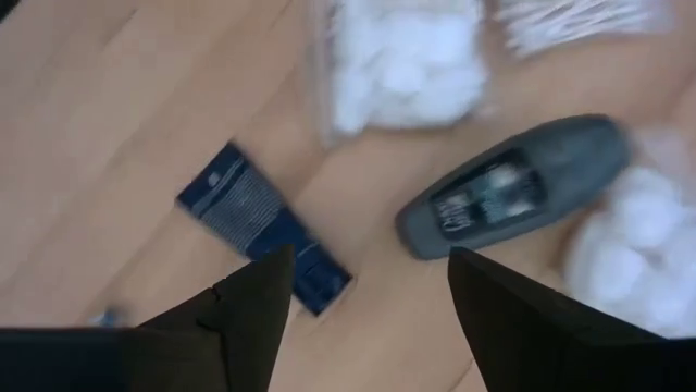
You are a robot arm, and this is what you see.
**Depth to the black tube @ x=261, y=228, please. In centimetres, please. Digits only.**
17.8

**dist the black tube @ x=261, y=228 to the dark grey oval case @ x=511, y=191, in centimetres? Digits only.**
12.1

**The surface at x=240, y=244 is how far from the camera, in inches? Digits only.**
7.0

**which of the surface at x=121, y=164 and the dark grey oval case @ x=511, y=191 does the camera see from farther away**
surface at x=121, y=164

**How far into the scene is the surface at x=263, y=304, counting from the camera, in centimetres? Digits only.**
7.7

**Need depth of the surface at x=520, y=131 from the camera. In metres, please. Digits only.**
0.198

